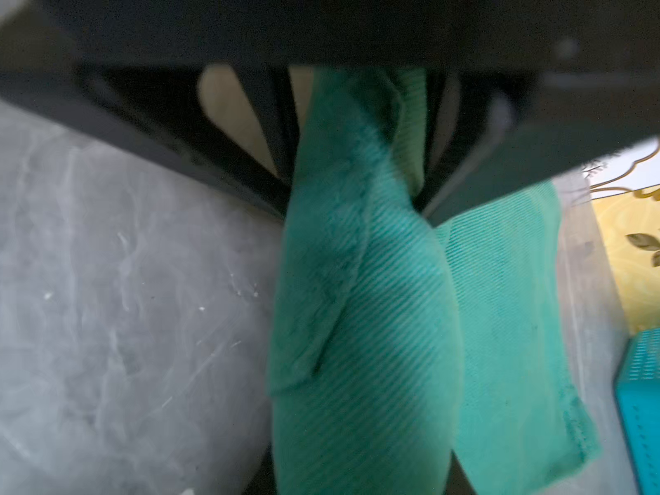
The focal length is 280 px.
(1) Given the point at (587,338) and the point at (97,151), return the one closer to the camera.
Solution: the point at (97,151)
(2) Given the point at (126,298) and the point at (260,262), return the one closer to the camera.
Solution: the point at (126,298)
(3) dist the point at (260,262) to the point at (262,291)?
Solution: about 1.0 cm
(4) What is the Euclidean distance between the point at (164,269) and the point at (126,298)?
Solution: about 1.2 cm
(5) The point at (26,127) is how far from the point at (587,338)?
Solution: about 44.8 cm
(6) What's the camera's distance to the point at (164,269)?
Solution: about 9.1 cm
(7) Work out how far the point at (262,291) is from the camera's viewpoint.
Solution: about 10.7 cm
